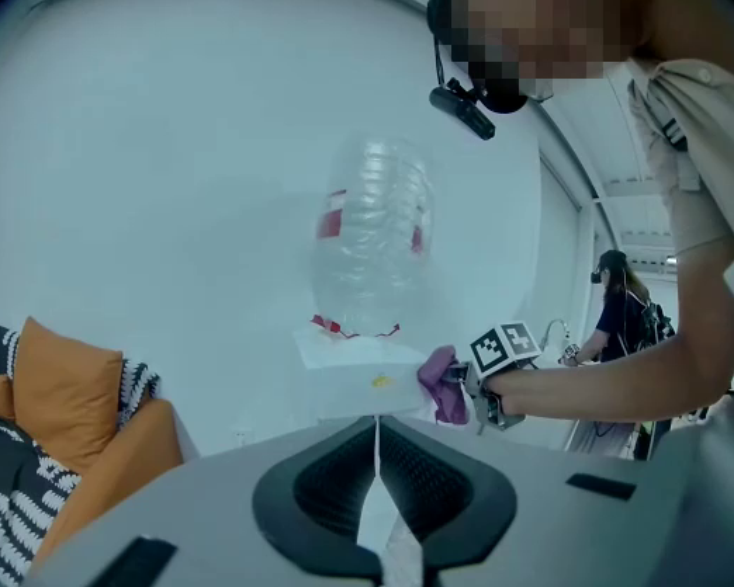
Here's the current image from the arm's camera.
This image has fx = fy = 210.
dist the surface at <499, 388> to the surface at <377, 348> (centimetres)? About 26.0 centimetres
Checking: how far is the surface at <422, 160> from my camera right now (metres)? About 0.469 metres
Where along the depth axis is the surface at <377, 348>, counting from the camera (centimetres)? About 45.5 centimetres
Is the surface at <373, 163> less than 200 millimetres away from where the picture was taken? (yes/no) No
